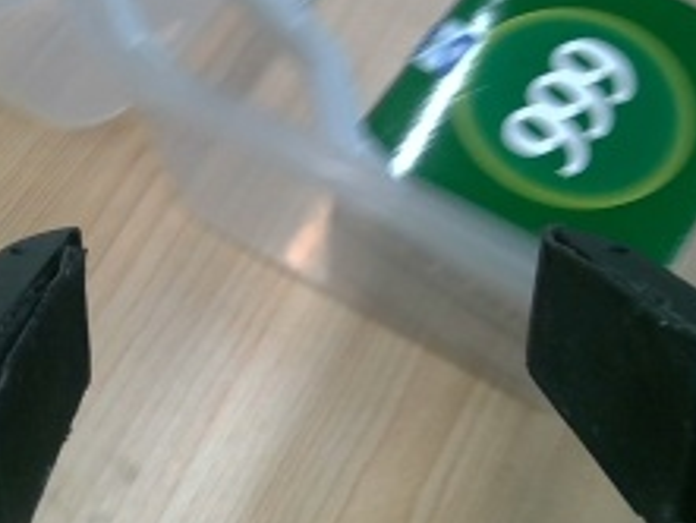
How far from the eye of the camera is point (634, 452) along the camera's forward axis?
0.087 meters

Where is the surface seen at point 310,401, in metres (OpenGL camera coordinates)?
(-0.013, -0.046, -0.226)

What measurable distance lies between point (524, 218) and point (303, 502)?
4.48 inches

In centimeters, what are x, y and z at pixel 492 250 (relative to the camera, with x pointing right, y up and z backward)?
(2.9, 0.2, -14.6)

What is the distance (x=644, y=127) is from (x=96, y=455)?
0.183 m

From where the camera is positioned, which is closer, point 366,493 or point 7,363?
point 7,363

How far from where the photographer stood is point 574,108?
17.0 centimetres

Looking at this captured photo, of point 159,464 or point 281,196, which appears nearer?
point 159,464

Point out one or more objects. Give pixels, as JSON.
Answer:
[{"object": "box wall", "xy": [234, 155]}]

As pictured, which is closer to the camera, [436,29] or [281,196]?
[436,29]

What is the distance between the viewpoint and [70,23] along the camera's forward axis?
27.2cm

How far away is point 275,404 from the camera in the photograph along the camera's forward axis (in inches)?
8.87

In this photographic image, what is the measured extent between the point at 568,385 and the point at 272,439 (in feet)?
0.458

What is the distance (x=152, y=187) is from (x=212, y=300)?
0.168 ft

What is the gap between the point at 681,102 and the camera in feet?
0.568

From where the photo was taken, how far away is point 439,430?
226 millimetres

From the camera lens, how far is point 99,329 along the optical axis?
0.756 feet

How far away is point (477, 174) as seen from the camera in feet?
0.534
